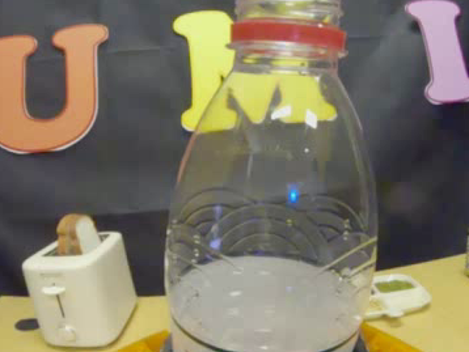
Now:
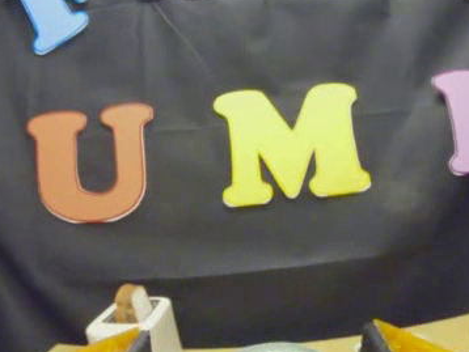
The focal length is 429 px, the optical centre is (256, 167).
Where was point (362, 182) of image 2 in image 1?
[331, 110]
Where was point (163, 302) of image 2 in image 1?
[112, 237]
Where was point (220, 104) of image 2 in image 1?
[180, 23]
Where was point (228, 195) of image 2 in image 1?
[187, 119]
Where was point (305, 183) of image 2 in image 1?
[271, 109]
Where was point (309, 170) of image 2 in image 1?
[276, 95]
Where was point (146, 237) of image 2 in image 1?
[95, 165]
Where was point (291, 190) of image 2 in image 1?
[256, 115]
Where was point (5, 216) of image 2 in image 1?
out of view
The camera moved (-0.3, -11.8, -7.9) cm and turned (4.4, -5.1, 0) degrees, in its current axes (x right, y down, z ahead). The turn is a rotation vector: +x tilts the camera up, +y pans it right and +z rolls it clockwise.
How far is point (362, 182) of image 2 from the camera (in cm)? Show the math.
Same point in image 1: (331, 110)
Lens distortion: too large to triangulate
Depth ~ 97.9 cm
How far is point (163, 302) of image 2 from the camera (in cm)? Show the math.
Same point in image 1: (112, 237)
Lens distortion: too large to triangulate
Depth ~ 79.7 cm
